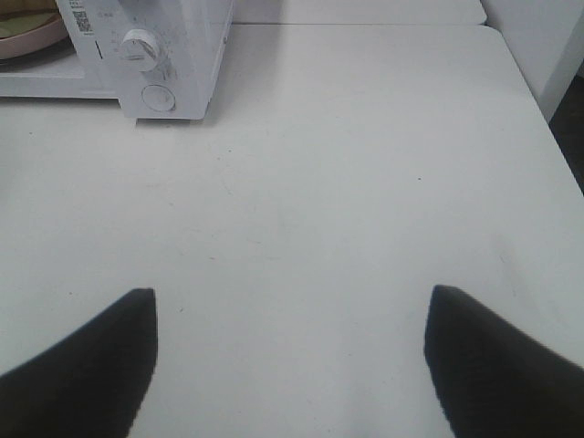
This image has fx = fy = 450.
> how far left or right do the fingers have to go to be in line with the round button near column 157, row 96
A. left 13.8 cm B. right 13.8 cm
A
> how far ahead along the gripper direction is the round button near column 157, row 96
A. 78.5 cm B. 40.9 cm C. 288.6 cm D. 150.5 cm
B
